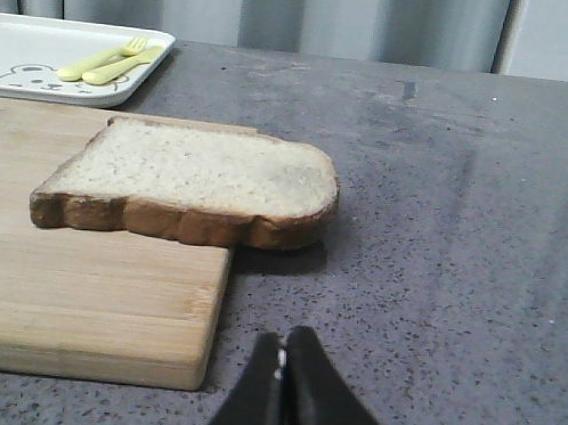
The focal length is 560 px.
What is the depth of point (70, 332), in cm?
19.9
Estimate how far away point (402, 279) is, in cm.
27.9
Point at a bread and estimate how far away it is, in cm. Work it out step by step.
Pixel: (191, 186)
Endpoints: (58, 169), (337, 200)
Size in the image = √((337 - 58)² + (200 - 169)²) = 281 px
Actual size ≈ 13.6 cm
Distance = focal length · actual size / size in the image = 560 · 13.6 / 281 = 27.1 cm
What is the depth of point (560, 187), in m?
0.406
